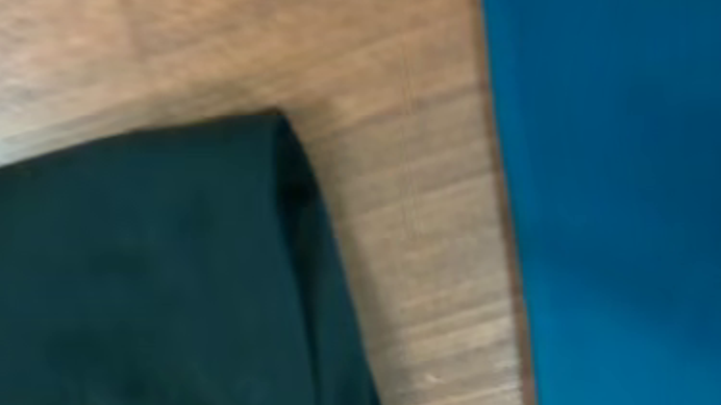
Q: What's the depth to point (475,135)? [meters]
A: About 0.218 m.
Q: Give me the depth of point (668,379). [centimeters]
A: 23.4 cm, roughly.
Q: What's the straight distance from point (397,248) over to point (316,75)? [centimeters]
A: roughly 6.5 cm
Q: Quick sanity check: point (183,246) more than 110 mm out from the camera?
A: Yes
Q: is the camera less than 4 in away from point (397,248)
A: No
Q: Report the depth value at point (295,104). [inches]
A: Roughly 8.3 in.
